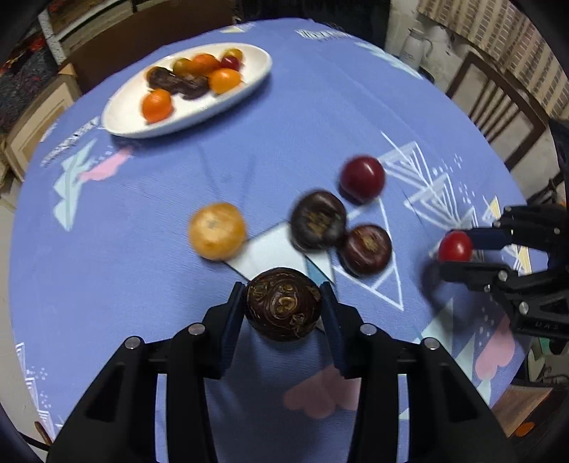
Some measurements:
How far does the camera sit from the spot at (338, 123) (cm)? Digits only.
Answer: 21.9
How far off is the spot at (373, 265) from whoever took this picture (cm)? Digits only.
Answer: 14.5
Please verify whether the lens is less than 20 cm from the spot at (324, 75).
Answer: No.
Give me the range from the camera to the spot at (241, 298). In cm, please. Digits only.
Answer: 10.7
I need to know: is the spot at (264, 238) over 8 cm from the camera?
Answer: Yes.
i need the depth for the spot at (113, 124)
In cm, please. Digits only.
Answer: 19.8
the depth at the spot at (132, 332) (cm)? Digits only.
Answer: 13.8
